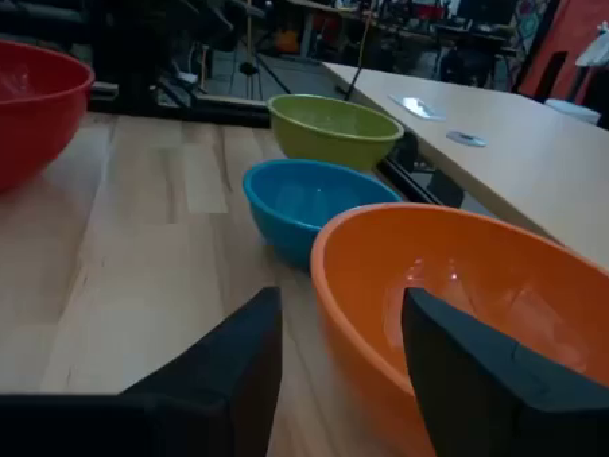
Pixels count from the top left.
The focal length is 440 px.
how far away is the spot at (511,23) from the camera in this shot approximately 3800 millimetres
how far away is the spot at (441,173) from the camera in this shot approximately 711 millimetres
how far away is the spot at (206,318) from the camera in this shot approximately 327 millimetres
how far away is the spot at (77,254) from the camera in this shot approximately 364 millimetres
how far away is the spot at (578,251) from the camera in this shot approximately 473 millimetres
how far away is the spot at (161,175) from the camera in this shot approximately 523 millimetres
